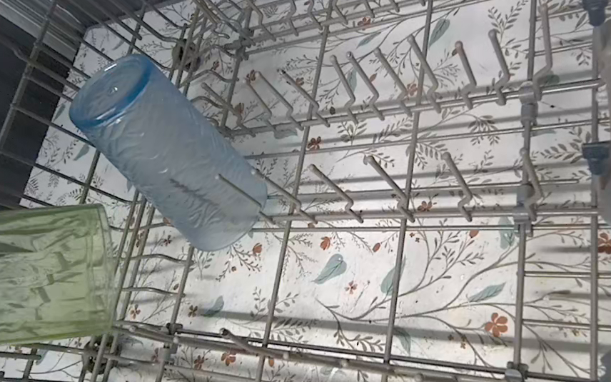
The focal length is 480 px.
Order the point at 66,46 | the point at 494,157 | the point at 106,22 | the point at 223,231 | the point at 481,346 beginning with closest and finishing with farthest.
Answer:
the point at 481,346, the point at 494,157, the point at 223,231, the point at 106,22, the point at 66,46

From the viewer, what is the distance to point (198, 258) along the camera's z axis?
51.8 cm

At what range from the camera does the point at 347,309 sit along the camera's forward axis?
1.290 feet

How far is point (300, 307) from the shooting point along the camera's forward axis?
1.383ft

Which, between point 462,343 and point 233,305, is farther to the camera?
point 233,305

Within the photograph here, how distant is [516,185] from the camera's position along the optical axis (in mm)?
336

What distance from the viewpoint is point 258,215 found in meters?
0.433

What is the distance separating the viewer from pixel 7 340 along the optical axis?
0.303m

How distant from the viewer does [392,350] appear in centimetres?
35.7

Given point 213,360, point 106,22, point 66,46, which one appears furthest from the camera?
point 66,46

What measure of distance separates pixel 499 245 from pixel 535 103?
10.1 cm

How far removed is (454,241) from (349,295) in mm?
98

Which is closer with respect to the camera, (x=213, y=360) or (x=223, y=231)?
(x=223, y=231)

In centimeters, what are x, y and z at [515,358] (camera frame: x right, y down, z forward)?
(12.7, 9.5, 26.7)

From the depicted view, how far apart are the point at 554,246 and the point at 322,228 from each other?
201mm

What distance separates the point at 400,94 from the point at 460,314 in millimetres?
195

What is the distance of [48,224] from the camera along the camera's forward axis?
0.321 meters

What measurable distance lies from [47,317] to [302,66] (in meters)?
0.333

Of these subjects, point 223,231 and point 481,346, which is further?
point 223,231

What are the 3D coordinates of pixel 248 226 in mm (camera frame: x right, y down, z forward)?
(-44, 30, 426)

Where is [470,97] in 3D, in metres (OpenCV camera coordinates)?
(0.142, -0.074, 0.393)

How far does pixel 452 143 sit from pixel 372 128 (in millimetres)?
84

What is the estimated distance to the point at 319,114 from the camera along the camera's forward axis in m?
0.469
